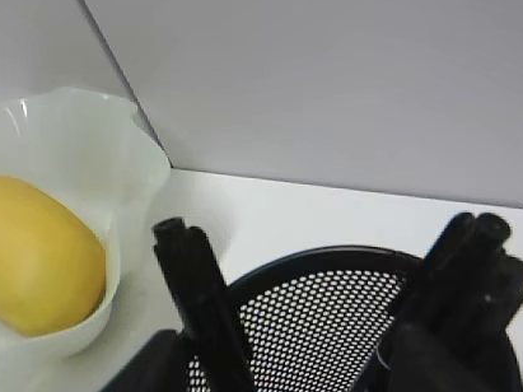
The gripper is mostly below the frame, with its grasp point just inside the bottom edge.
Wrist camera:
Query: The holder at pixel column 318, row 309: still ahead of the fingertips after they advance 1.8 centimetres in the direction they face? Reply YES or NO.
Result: YES.
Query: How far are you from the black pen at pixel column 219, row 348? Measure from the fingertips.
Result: 0.6 inches.
